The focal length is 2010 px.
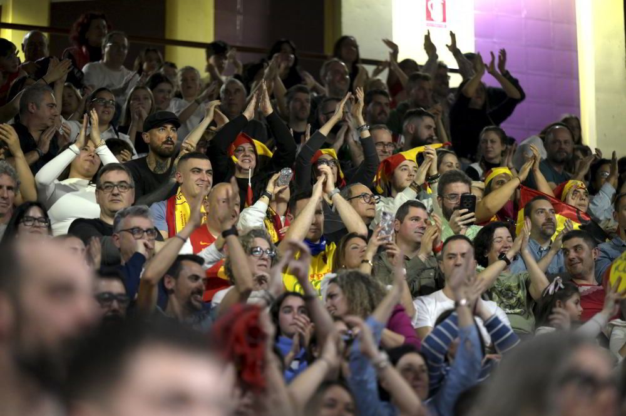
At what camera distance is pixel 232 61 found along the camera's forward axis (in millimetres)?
17187

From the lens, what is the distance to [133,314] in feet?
9.95

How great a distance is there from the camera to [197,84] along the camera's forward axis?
634 inches

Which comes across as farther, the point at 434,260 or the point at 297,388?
the point at 434,260

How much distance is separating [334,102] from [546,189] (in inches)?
69.0

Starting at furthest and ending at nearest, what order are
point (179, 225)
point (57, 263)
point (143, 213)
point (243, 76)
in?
point (243, 76)
point (179, 225)
point (143, 213)
point (57, 263)

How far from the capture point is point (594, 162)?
15.9 m

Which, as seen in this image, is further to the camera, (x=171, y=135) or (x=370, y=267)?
(x=171, y=135)

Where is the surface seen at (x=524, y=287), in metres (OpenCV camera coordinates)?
(1.12, 0.42, 10.59)

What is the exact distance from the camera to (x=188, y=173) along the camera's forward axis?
10.8 metres

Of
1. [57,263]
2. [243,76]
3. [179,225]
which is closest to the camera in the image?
[57,263]

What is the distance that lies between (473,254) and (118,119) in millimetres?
4511

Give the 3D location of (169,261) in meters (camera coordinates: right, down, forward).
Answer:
(-0.54, 0.20, 7.61)

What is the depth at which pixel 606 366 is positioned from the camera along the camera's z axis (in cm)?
343

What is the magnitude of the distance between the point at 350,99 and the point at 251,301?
720 cm

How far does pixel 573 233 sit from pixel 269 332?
714 centimetres

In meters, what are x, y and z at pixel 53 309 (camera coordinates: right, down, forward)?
(-0.37, 0.15, 2.86)

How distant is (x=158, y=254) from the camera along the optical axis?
764 cm

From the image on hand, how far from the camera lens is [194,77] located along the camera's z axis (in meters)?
16.1

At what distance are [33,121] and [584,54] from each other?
10.9 meters

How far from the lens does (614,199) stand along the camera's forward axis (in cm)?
1413

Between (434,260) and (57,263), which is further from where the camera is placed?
(434,260)

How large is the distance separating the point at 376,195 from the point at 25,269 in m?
9.97
